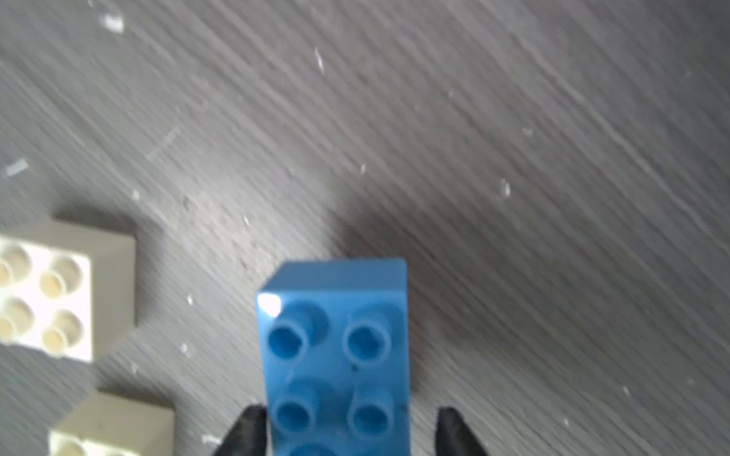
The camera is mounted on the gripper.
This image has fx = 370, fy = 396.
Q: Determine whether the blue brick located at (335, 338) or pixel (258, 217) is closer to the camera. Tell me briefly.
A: The blue brick located at (335, 338) is nearer the lens.
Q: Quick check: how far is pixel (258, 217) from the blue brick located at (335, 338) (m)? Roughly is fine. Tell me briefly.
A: approx 0.05 meters
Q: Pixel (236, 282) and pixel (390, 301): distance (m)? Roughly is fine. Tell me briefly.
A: Around 0.06 meters, point to point.
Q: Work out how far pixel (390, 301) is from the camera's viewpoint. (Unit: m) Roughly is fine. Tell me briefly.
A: 0.07 meters or so.
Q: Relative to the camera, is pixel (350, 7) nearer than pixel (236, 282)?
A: Yes
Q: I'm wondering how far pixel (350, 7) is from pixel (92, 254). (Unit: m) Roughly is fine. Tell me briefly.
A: About 0.09 meters, straight-line.
